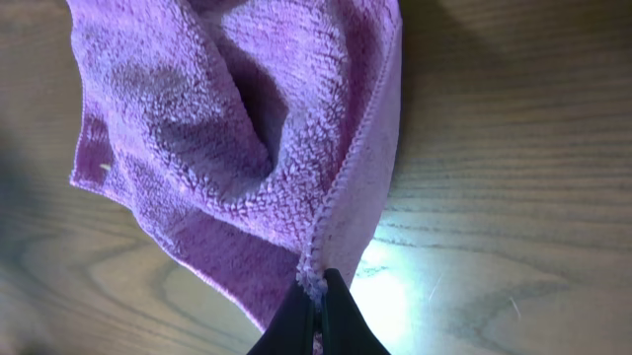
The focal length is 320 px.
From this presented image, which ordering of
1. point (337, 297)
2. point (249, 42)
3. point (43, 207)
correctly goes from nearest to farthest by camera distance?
point (337, 297), point (249, 42), point (43, 207)

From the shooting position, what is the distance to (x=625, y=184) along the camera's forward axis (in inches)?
5.35

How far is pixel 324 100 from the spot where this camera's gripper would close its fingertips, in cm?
8.8

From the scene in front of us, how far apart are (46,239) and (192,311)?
182 mm

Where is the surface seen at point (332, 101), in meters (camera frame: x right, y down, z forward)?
(0.009, -0.034, 0.146)

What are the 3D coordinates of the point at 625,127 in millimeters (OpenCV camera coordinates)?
(130, -20, 132)

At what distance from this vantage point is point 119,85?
6.79 inches

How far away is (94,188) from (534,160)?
0.275m

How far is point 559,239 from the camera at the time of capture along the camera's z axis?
150mm

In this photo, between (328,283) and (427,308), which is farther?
(427,308)

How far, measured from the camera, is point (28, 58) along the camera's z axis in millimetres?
265

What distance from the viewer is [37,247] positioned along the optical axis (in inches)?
12.81

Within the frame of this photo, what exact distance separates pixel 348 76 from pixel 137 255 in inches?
9.19

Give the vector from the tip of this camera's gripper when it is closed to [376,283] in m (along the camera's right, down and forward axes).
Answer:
(0.038, 0.029, 0.096)

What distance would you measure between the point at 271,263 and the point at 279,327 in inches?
4.69

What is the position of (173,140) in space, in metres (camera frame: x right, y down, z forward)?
(-0.072, -0.018, 0.164)

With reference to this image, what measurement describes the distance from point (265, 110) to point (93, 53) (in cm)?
10.5

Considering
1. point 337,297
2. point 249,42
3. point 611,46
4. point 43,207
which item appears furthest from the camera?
point 43,207

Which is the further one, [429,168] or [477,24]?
[429,168]

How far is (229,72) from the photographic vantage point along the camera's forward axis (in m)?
0.167

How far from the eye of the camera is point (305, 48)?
5.93 inches

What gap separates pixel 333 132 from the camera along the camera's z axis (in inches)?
5.73

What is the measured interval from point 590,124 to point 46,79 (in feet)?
1.202

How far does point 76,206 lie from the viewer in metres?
0.285

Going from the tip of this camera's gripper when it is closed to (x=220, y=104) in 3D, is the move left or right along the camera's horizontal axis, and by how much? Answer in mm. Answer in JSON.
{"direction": "left", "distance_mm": 47}

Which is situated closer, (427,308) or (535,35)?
(535,35)

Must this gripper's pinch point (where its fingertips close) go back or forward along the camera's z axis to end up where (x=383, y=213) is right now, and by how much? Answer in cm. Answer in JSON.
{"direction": "forward", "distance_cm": 8.5}
